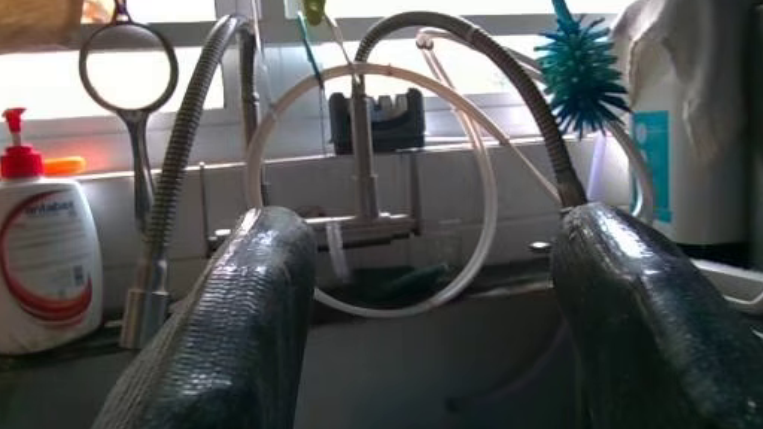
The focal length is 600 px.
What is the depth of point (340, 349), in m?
0.51
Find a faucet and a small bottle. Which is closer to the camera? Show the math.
Faucet: at (146, 301), depth ≈ 33.3 cm
Small bottle: at (35, 261), depth ≈ 44.7 cm
Compare the depths: 33.3 < 44.7
Closer: faucet
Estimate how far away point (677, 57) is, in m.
0.50
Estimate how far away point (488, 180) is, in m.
0.58
